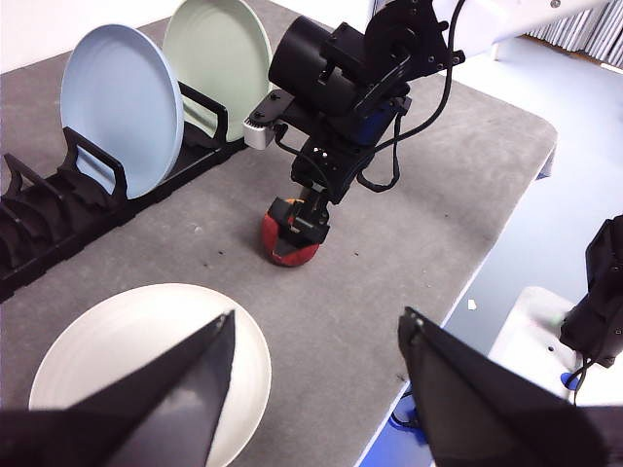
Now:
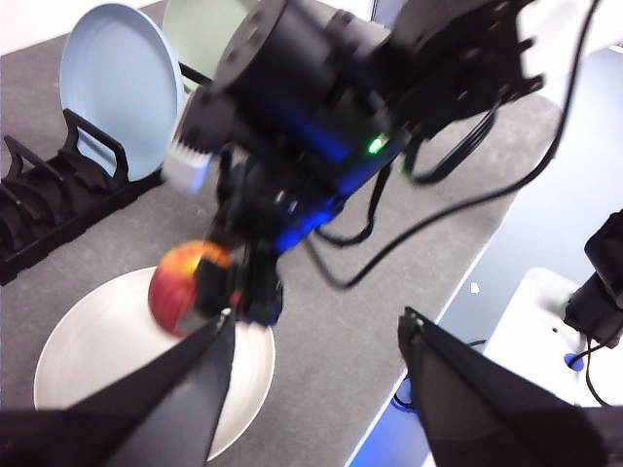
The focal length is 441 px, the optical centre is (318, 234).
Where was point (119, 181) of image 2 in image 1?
[117, 199]
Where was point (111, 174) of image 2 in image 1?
[110, 192]
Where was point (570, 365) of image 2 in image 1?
[567, 384]
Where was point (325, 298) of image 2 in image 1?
[322, 316]
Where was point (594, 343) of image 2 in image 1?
[590, 362]
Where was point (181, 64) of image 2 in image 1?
[180, 83]
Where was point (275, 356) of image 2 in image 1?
[271, 375]
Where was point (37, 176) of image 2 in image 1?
[36, 194]
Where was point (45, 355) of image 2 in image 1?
[41, 373]
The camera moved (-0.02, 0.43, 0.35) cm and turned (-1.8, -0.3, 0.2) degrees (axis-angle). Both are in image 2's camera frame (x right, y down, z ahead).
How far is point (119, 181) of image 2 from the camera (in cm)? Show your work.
Match in image 1: (117, 199)
Lens distortion: small
With the camera's turn undone = (117, 199) rotated by (1.8, 0.3, -0.2) degrees = (119, 186)
Parallax in y = 186 - 181 = 5 px, too small to triangulate
Depth by eye: about 52.1 cm
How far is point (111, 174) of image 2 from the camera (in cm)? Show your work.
Match in image 1: (110, 192)
Lens distortion: small
With the camera's turn undone = (110, 192) rotated by (1.8, 0.3, -0.2) degrees = (112, 179)
Parallax in y = 179 - 174 = 5 px, too small to triangulate
Depth by eye: about 53.1 cm
